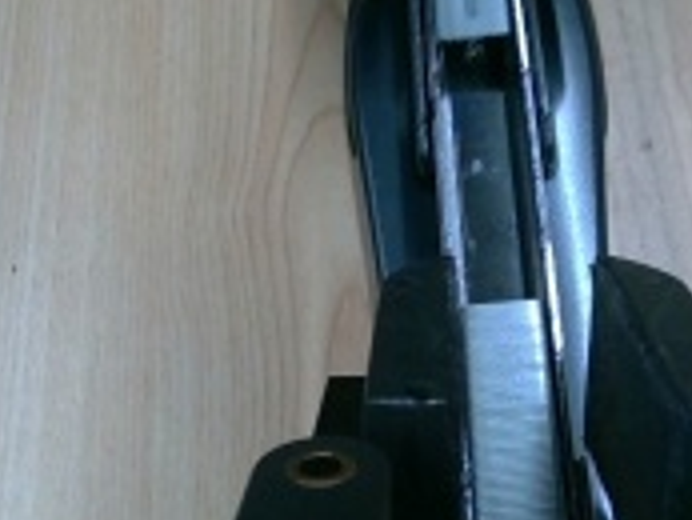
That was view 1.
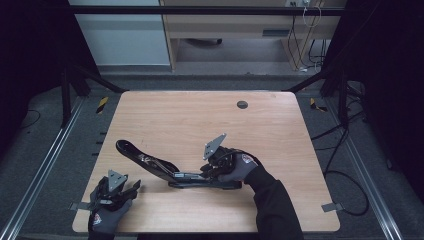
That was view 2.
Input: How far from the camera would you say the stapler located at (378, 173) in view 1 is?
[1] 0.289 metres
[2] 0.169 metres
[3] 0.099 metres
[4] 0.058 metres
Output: 2
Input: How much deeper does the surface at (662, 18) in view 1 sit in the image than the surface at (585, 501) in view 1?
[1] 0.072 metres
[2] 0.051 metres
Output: 1
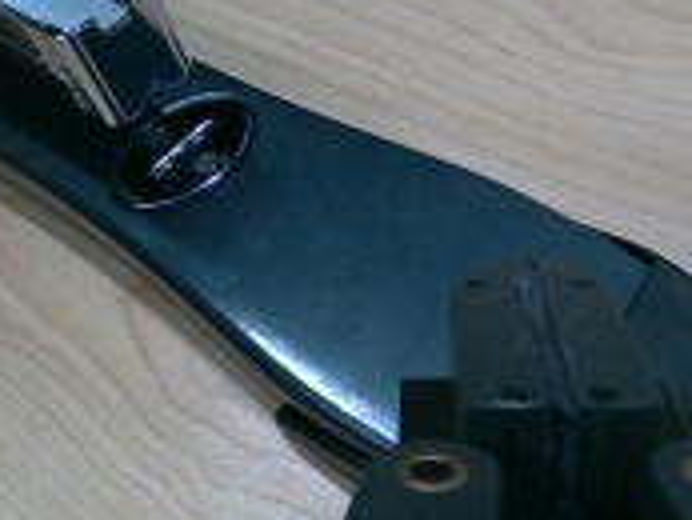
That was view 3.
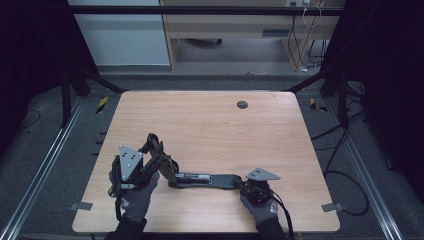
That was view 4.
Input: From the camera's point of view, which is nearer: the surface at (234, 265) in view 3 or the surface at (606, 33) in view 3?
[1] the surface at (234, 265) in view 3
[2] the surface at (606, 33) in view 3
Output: 1
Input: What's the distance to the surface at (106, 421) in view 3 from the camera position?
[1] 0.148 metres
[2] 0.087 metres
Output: 1
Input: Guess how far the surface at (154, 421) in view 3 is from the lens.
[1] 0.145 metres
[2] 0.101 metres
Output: 1
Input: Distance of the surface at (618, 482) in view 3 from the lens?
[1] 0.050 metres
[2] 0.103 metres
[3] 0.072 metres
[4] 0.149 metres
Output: 3
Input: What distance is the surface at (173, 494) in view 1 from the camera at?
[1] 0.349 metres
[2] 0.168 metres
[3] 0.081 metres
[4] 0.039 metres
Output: 2
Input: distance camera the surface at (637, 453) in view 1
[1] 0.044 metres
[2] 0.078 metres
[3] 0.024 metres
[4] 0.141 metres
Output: 2
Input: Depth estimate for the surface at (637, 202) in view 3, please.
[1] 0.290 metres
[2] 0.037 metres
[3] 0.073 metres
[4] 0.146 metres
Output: 4
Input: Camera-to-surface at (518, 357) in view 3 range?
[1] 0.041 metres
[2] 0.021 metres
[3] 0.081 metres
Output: 3
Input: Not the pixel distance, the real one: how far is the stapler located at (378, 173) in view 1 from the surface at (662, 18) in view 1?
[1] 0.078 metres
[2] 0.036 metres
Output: 1
